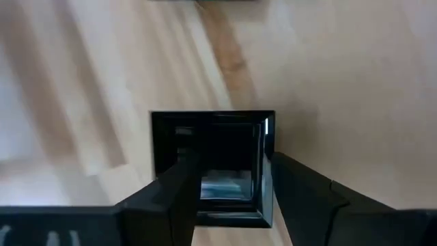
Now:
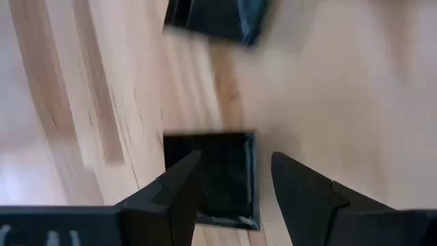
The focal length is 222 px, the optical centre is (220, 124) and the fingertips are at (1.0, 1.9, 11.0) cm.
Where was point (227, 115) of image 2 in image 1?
[233, 90]
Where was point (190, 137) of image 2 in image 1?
[192, 118]
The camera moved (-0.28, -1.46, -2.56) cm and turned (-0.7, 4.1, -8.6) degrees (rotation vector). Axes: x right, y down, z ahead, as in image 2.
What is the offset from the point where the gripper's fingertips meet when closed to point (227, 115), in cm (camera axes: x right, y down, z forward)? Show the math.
In image 1: (233, 90)
Lens distortion: small
With the camera's turn undone = (233, 90) rotated by (0.7, -4.1, 8.6) degrees = (222, 88)
Disparity in y = 88 - 115 = -27 px
Pixels from centre = 88 - 124 = -36 px
Depth = (focal length · move down - pixels from centre · move ahead) / disparity = (222 · (-1.46) - (-36) · (-2.56)) / (-27) = (-324.12 - 92.16) / (-27) = -416.28 / (-27) = 15.4 cm
Right of the camera = (x - centre x) · depth / focal length = (227 - 220) · 15.4 / 222 = 0.5 cm
Down from the camera = (y - centre y) · depth / focal length = (115 - 124) · 15.4 / 222 = -0.6 cm
From the fingertips = (right, down, depth) - fingertips = (0.5, -0.6, 15.4) - (1.0, 1.9, 11.0) = (-0.5, -2.5, 4.4) cm
Between the fingers? no
